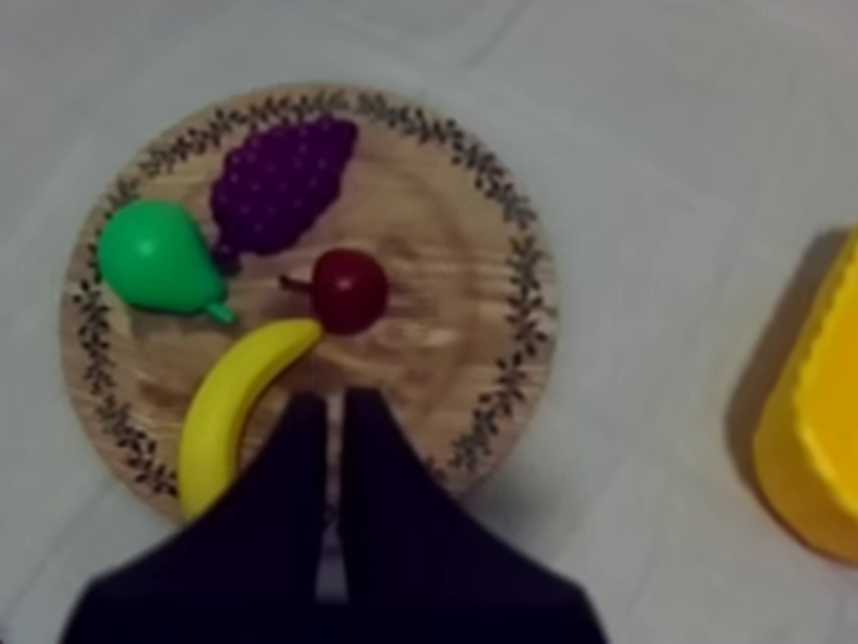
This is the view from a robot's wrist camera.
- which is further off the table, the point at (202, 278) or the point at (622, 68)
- the point at (202, 278)
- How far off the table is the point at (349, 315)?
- around 30 millimetres
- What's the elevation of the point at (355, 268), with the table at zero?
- around 43 millimetres
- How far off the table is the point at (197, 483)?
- around 43 millimetres
